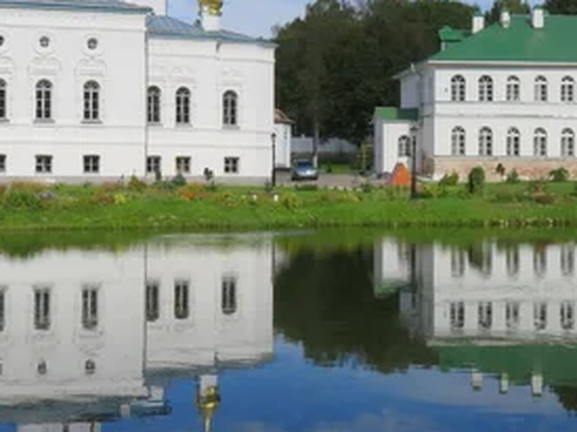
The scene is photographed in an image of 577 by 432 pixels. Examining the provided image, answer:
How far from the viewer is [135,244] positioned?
979 inches

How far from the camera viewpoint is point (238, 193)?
1290 inches

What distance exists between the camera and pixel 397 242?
2587cm

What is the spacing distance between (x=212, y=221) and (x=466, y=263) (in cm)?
938

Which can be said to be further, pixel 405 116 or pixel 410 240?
pixel 405 116

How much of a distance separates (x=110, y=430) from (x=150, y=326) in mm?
4877

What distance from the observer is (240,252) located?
23.1m

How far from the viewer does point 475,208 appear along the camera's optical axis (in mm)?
31247

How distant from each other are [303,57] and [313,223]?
42.4 metres

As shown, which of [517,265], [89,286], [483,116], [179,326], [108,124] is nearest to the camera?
[179,326]

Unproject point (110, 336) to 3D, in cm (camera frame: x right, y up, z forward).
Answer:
(-212, -144, 1319)

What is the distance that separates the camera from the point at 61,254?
22386mm

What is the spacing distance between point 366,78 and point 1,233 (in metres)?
40.0

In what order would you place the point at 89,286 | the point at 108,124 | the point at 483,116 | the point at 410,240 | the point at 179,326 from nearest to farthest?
the point at 179,326 < the point at 89,286 < the point at 410,240 < the point at 108,124 < the point at 483,116

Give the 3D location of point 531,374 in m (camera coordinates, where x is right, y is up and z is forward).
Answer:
(2.52, -1.64, 11.20)

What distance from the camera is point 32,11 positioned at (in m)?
39.1

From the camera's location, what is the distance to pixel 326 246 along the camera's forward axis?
969 inches

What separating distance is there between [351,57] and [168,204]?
36506mm

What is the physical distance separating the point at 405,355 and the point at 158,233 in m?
15.9

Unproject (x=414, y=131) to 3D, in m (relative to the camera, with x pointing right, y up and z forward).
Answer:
(5.35, 3.61, 45.81)

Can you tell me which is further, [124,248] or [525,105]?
[525,105]

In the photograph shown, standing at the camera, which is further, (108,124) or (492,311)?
(108,124)

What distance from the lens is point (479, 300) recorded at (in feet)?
53.6
